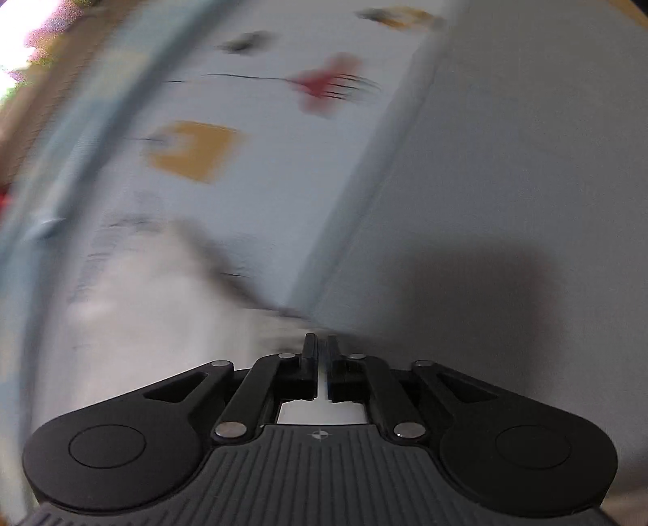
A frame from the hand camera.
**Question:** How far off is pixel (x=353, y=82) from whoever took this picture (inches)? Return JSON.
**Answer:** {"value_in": 9.0}

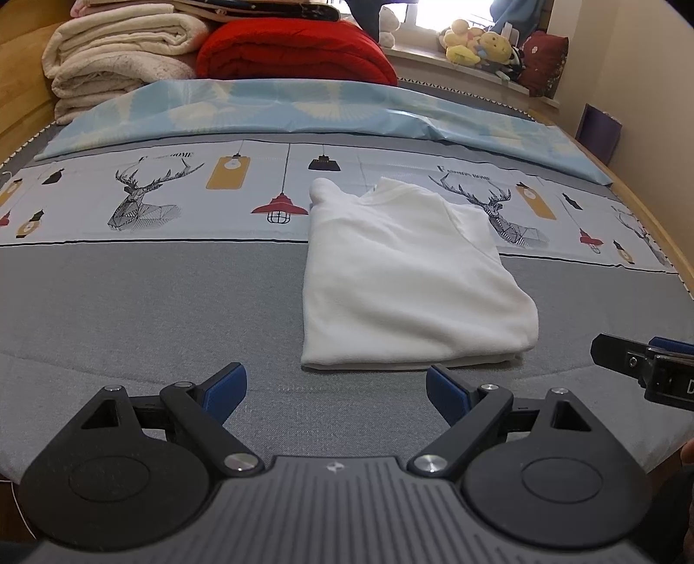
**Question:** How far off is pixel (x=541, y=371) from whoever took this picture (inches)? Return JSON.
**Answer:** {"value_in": 12.1}

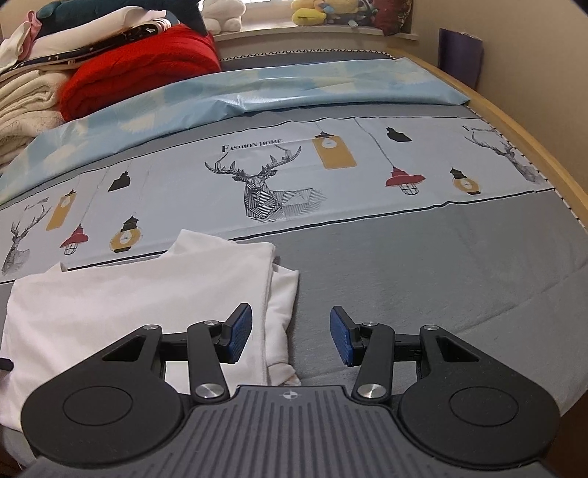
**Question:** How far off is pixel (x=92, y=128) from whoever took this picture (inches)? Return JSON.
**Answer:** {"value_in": 26.0}

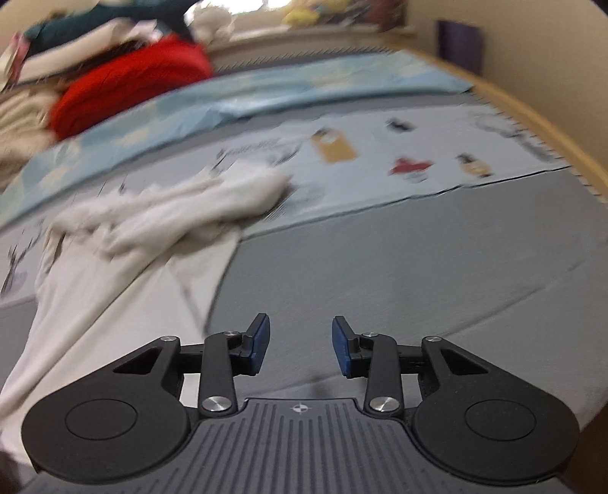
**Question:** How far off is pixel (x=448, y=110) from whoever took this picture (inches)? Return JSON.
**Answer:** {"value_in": 23.0}

